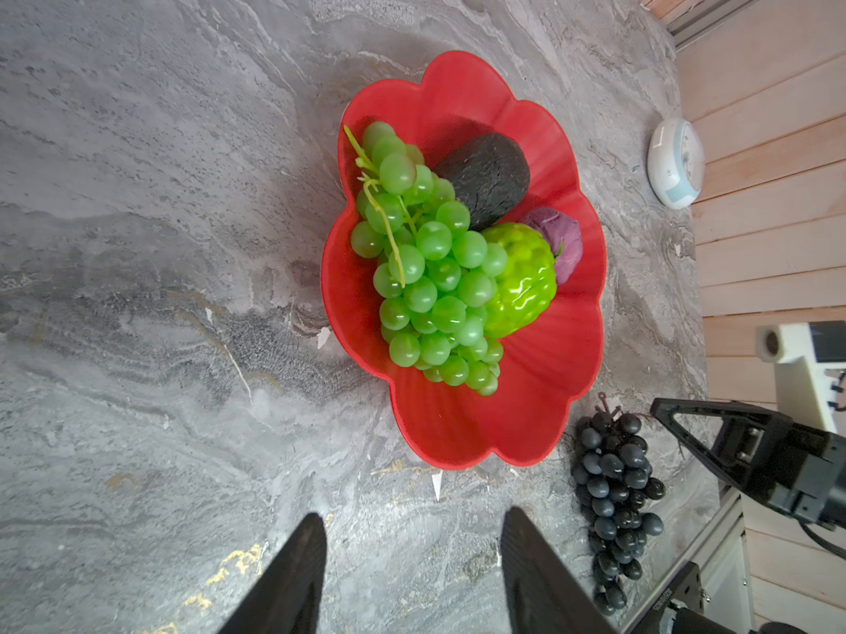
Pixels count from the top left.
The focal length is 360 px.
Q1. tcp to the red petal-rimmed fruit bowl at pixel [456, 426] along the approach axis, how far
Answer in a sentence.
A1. Counting only the direction the gripper points, the red petal-rimmed fruit bowl at pixel [456, 426] is ahead of the jaw tips by 11.5 cm.

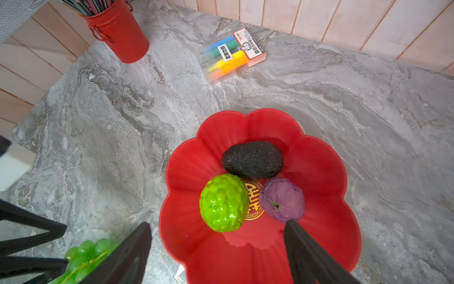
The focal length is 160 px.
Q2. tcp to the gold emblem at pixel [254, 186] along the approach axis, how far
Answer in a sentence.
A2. Counting only the direction the gripper points, the gold emblem at pixel [254, 186] is ahead of the jaw tips by 14.2 cm.

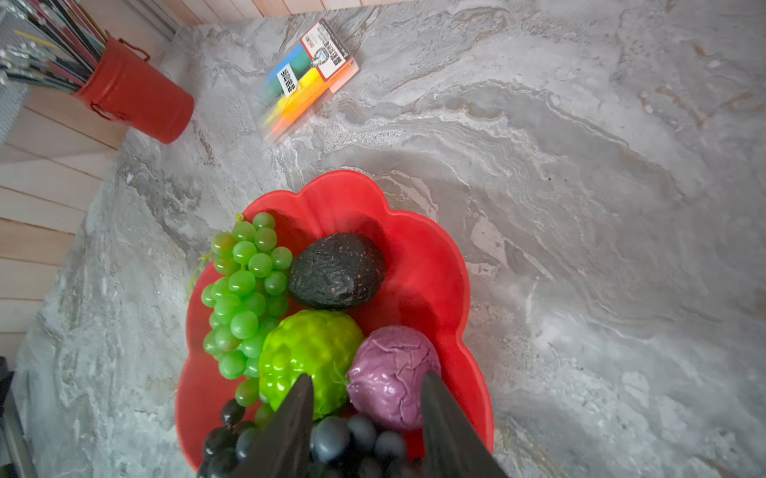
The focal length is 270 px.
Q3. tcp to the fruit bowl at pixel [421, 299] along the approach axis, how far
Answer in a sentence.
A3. Counting only the direction the gripper points, the fruit bowl at pixel [421, 299] is ahead of the jaw tips by 9.6 cm.

